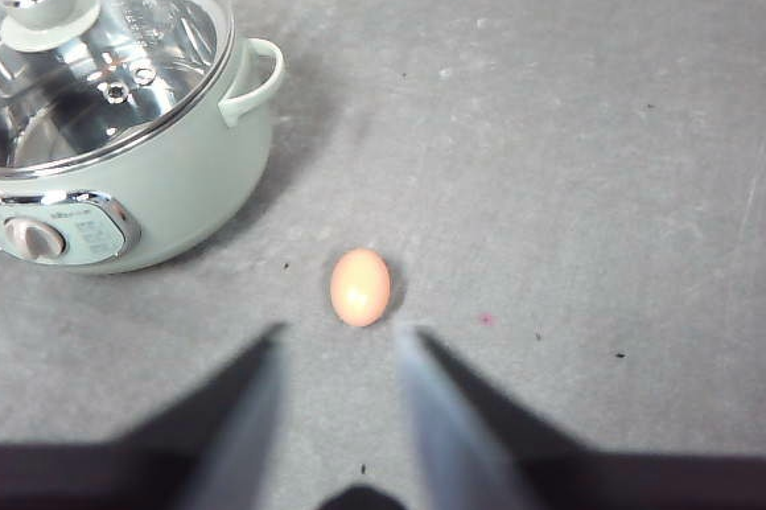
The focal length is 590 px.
From the fingertips, the distance to the lid comes to 17.3 in.
The distance from the fingertips to the egg is 10.8 in.
Measured against the claw, the pot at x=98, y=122 lies left.
Counting only the direction the gripper points, the pot is ahead of the jaw tips by 15.1 in.
